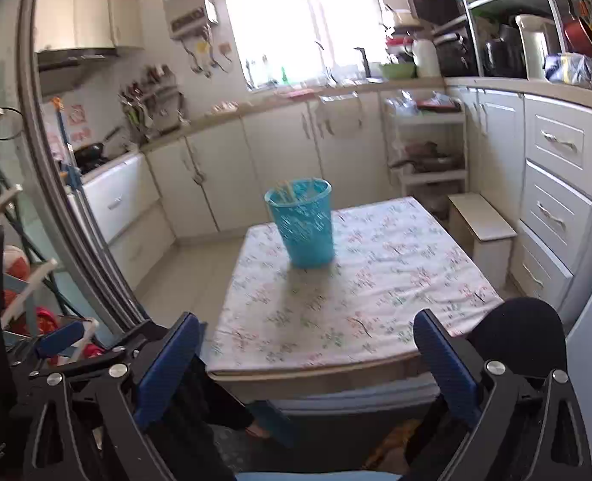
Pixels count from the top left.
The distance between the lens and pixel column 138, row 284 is 1356 mm.
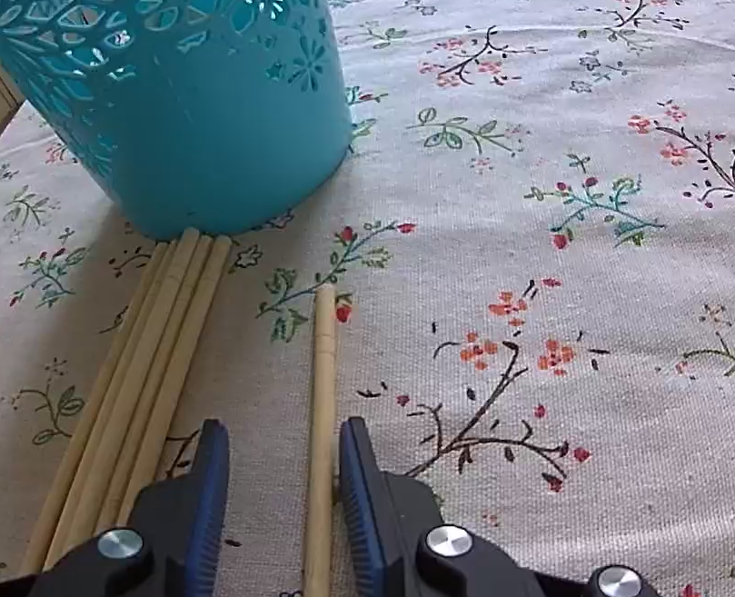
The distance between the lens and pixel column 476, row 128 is 194 mm.
